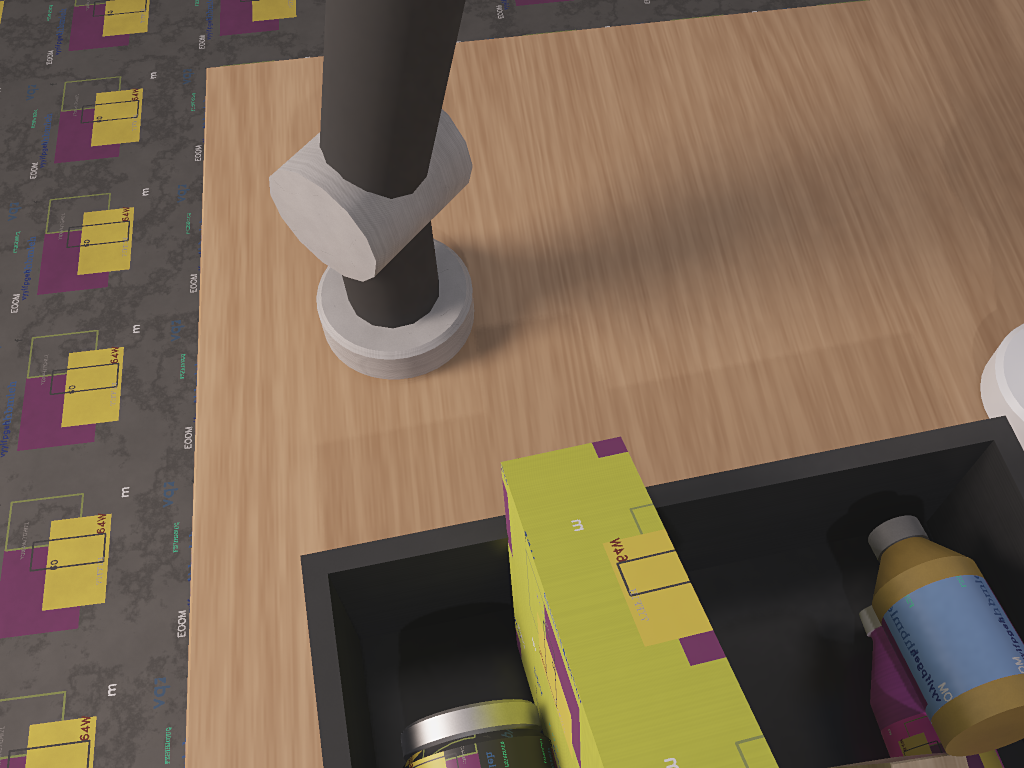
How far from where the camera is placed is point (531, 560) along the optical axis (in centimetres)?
48.4

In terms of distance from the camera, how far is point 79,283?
1.908 meters

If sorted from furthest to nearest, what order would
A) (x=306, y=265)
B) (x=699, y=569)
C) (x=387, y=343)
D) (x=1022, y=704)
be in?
(x=306, y=265) > (x=387, y=343) > (x=699, y=569) > (x=1022, y=704)

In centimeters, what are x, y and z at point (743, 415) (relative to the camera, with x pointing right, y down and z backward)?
(16.2, 2.2, -73.0)

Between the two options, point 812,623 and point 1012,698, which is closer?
point 1012,698

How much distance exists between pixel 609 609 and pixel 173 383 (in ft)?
4.869

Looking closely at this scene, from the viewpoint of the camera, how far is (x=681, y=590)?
1.504 feet

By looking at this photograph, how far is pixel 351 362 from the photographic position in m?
0.742

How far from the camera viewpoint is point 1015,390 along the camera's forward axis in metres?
0.696

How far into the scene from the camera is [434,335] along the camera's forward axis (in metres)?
0.726

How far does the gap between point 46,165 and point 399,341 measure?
1624mm

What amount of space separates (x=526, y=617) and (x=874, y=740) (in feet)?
0.762

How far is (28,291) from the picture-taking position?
190.1 centimetres

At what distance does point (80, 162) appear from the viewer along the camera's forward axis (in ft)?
6.754

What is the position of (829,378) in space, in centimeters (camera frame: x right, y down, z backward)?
(22.6, -0.4, -74.4)

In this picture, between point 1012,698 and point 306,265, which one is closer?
point 1012,698

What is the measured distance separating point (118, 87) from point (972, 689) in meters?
2.099
